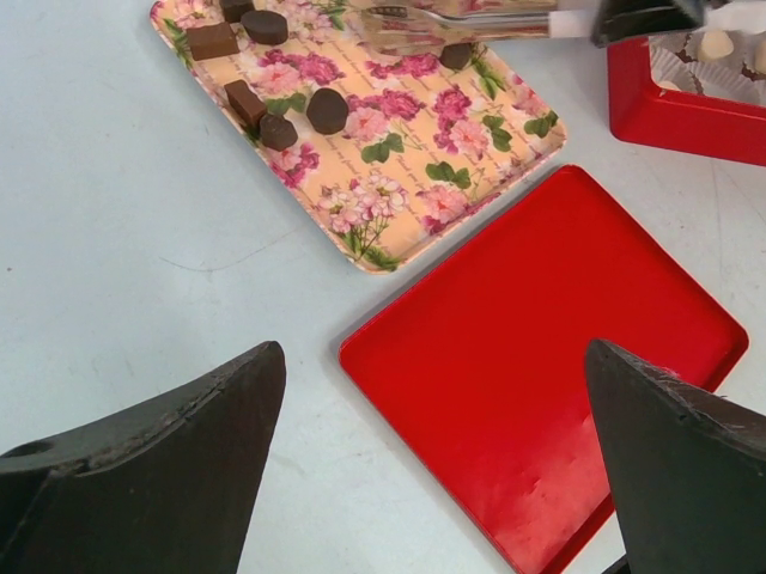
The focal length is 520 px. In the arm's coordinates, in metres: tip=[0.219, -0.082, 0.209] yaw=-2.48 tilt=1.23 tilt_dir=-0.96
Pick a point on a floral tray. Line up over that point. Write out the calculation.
Floral tray: at (450, 134)
Going straight down, the gripper lands at: (395, 417)
Offset right in the picture ≈ 0.040 m
Offset up in the picture ≈ 0.224 m
Picture right, in the arm's axes = (cos(yaw), sin(yaw)) = (cos(-2.48), sin(-2.48)) = (-0.789, -0.614)
Picture up, in the arm's axes = (-sin(yaw), cos(yaw)) = (0.614, -0.789)
Move = offset right × picture right + offset up × picture up = 0.040 × (-0.789, -0.614) + 0.224 × (0.614, -0.789) = (0.106, -0.201) m
Target = tip + move = (0.219, -0.082) + (0.106, -0.201) = (0.325, -0.283) m
Length of the move = √(0.106² + (-0.201)²) = 0.227 m
Lined up already (within 0.02 m)? 0.227 ≥ 0.02, so no
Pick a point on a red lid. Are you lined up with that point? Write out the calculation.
Red lid: at (464, 359)
Going straight down, the gripper lands at: (395, 417)
Offset right in the picture ≈ 0.048 m
Offset up in the picture ≈ 0.040 m
Picture right, in the arm's axes = (cos(yaw), sin(yaw)) = (cos(-2.48), sin(-2.48)) = (-0.789, -0.614)
Picture up, in the arm's axes = (-sin(yaw), cos(yaw)) = (0.614, -0.789)
Move = offset right × picture right + offset up × picture up = 0.048 × (-0.789, -0.614) + 0.040 × (0.614, -0.789) = (-0.013, -0.061) m
Target = tip + move = (0.219, -0.082) + (-0.013, -0.061) = (0.206, -0.143) m
Length of the move = √((-0.013)² + (-0.061)²) = 0.062 m
Lined up (within 0.02 m)? 0.062 ≥ 0.02, so no
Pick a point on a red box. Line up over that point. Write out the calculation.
Red box: at (661, 118)
Going straight down, the gripper lands at: (395, 417)
Offset right in the picture ≈ 0.208 m
Offset up in the picture ≈ 0.232 m
Picture right, in the arm's axes = (cos(yaw), sin(yaw)) = (cos(-2.48), sin(-2.48)) = (-0.789, -0.614)
Picture up, in the arm's axes = (-sin(yaw), cos(yaw)) = (0.614, -0.789)
Move = offset right × picture right + offset up × picture up = 0.208 × (-0.789, -0.614) + 0.232 × (0.614, -0.789) = (-0.022, -0.311) m
Target = tip + move = (0.219, -0.082) + (-0.022, -0.311) = (0.197, -0.393) m
Length of the move = √((-0.022)² + (-0.311)²) = 0.312 m
Lined up already (within 0.02 m)? 0.312 ≥ 0.02, so no
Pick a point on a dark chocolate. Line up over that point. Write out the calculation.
Dark chocolate: at (327, 107)
Going straight down, the gripper lands at: (395, 417)
Offset right in the picture ≈ -0.057 m
Offset up in the picture ≈ 0.224 m
Picture right, in the arm's axes = (cos(yaw), sin(yaw)) = (cos(-2.48), sin(-2.48)) = (-0.789, -0.614)
Picture up, in the arm's axes = (-sin(yaw), cos(yaw)) = (0.614, -0.789)
Move = offset right × picture right + offset up × picture up = -0.057 × (-0.789, -0.614) + 0.224 × (0.614, -0.789) = (0.183, -0.142) m
Target = tip + move = (0.219, -0.082) + (0.183, -0.142) = (0.402, -0.224) m
Length of the move = √(0.183² + (-0.142)²) = 0.232 m
Lined up already (within 0.02 m)? 0.232 ≥ 0.02, so no
